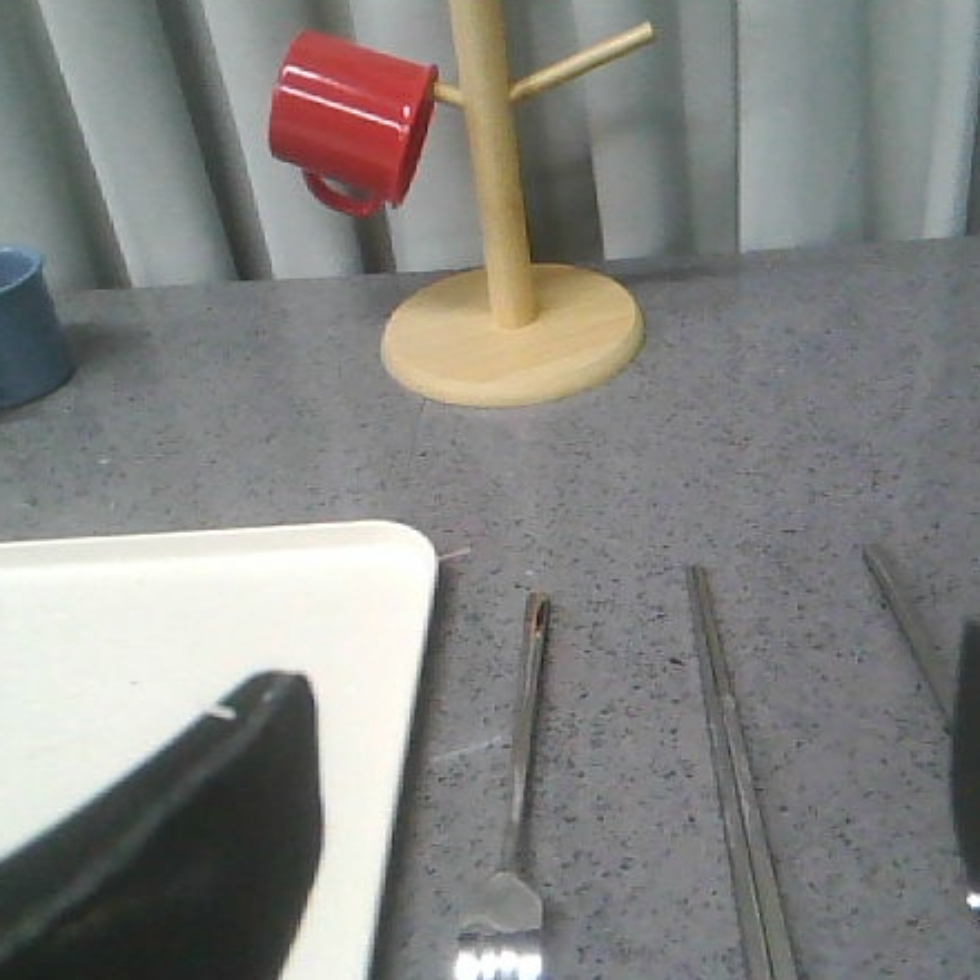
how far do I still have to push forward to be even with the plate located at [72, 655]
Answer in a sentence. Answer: In the pointing direction, the distance still to close between the jaws and the plate located at [72, 655] is 279 mm.
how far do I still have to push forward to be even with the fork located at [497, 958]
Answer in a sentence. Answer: In the pointing direction, the distance still to close between the jaws and the fork located at [497, 958] is 153 mm.
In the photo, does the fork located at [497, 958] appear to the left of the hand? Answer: Yep.
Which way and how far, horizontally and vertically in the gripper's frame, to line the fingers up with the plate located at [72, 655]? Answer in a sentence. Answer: The alignment correction needed for the plate located at [72, 655] in the tool frame is 222 mm left and 161 mm down.
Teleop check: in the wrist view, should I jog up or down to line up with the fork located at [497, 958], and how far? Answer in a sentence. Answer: Seen from the wrist camera, the fork located at [497, 958] sits off the gripper axis vertically, at 186 mm down.
